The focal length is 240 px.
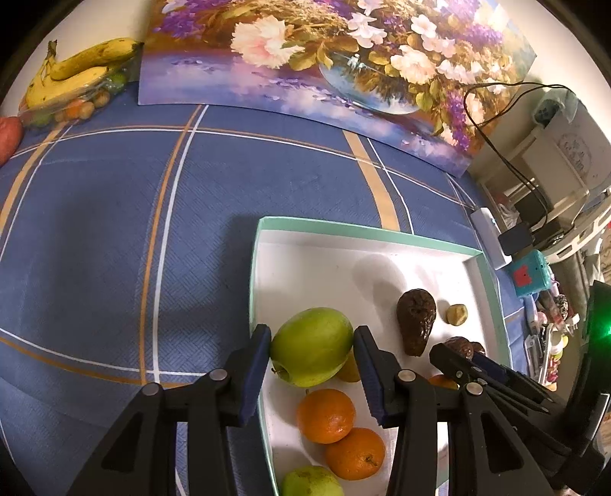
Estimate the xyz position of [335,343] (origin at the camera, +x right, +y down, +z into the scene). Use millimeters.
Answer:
(13, 36, 109)

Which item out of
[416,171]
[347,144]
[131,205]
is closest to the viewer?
[131,205]

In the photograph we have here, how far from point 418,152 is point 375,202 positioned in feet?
0.687

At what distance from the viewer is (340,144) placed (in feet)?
0.885

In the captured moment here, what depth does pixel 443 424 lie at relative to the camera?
0.165 metres

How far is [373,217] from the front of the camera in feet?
0.735

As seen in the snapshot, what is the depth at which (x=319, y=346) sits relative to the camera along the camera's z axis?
0.105m

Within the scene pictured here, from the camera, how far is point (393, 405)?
0.065 metres

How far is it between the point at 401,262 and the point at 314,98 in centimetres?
23.4

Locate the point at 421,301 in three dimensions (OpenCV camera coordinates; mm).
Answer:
(90, 27, 172)

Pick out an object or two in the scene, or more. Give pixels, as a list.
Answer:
- pale wall [565,41]

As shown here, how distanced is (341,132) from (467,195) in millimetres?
312

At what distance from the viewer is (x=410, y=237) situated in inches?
7.99

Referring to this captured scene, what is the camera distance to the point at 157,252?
0.139m

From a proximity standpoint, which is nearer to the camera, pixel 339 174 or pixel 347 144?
pixel 339 174

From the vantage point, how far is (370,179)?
0.254 metres

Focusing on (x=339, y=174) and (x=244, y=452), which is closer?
(x=244, y=452)

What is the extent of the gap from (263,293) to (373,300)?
0.091 metres
